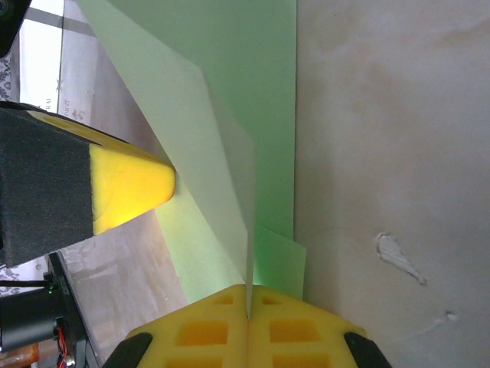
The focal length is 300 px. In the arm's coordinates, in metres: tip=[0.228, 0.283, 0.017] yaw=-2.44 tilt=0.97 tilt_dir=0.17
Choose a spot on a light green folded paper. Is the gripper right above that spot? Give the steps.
Light green folded paper: at (260, 92)
Going straight down, the gripper lands at: (266, 295)
Offset right in the image ≈ -0.001 m
Offset up in the image ≈ 0.066 m
Image right, in the arm's axes = (cos(yaw), sin(yaw)) = (cos(-2.44), sin(-2.44)) = (-0.764, -0.645)
Image up, in the arm's axes = (-sin(yaw), cos(yaw)) = (0.645, -0.764)
Move = offset right * image right + offset up * image up = -0.001 * (-0.764, -0.645) + 0.066 * (0.645, -0.764) = (0.043, -0.050) m
Goal = tip + move = (0.228, 0.283) + (0.043, -0.050) = (0.271, 0.233) m
Distance to move = sqrt(0.043^2 + (-0.050)^2) = 0.066 m
Lined up (within 0.02 m)? 0.066 >= 0.02, so no
